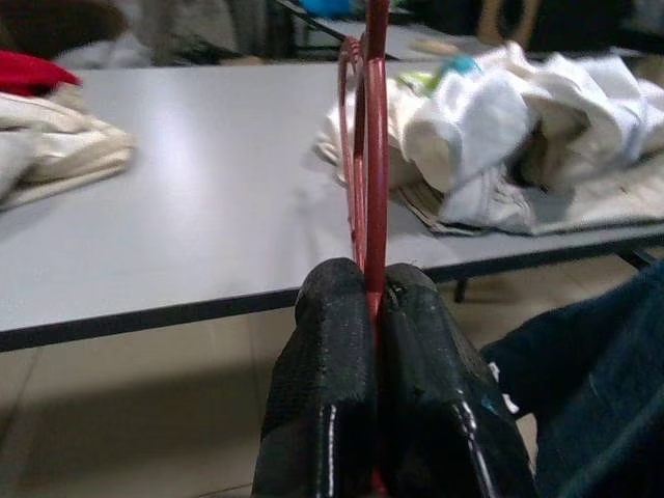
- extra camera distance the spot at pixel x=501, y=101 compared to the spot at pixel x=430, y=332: 20.4 cm
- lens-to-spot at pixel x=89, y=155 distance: 37.2 cm
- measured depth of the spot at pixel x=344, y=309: 7.0 cm
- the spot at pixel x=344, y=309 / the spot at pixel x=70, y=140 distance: 41.6 cm
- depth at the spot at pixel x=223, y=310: 26.3 cm
